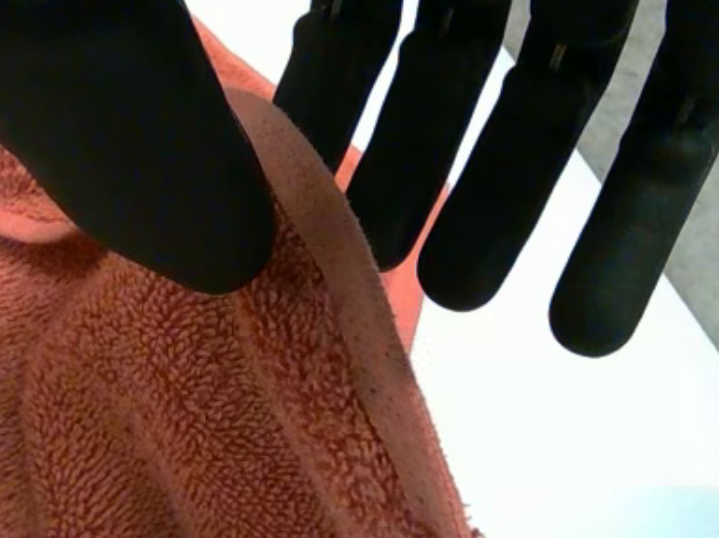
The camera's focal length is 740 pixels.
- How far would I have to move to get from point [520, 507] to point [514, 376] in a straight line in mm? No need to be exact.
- roughly 75 millimetres
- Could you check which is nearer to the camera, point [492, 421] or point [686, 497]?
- Point [492, 421] is in front.
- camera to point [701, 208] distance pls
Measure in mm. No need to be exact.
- 599 millimetres, roughly.
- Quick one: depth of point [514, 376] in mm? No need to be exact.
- I'd say 347 millimetres.
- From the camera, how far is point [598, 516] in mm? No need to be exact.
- Depth: 322 millimetres.
